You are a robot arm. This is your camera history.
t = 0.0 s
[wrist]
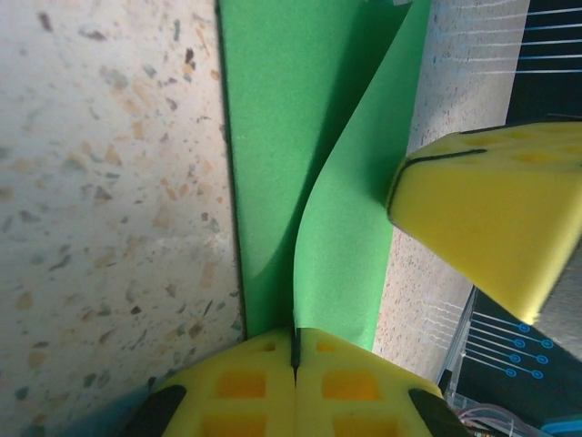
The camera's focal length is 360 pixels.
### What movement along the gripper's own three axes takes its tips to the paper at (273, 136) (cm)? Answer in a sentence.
To touch the paper at (273, 136), the robot must shift its gripper 1 centimetre left, 5 centimetres up and 1 centimetre forward.

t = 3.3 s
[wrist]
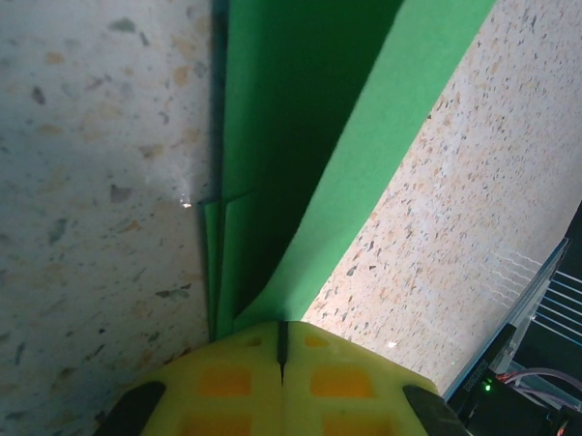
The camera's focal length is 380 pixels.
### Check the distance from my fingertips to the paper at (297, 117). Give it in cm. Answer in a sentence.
The distance from the fingertips to the paper at (297, 117) is 6 centimetres.

